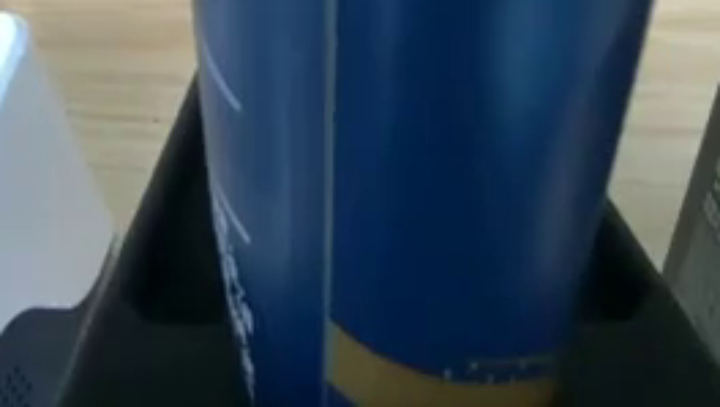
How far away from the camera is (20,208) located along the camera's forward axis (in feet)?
0.513

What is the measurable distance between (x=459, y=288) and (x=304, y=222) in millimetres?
11

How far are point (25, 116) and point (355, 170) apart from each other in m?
0.119

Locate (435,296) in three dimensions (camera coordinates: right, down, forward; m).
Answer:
(0.005, 0.006, 0.061)

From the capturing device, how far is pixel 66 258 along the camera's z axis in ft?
0.582

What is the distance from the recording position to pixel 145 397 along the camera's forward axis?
7.3 cm

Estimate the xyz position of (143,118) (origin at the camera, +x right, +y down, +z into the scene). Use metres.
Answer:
(-0.060, -0.023, 0.239)

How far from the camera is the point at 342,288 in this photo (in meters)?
0.061

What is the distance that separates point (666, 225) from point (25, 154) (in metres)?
0.143

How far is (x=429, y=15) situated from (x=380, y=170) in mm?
11

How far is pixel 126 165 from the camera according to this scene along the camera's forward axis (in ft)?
0.754

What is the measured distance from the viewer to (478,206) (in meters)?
0.056

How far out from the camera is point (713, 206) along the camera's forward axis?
14.5cm

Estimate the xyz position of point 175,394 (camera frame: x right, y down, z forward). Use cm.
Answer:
(-1.5, 1.5, 7.3)

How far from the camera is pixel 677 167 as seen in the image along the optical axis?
223 millimetres

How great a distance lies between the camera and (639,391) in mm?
78
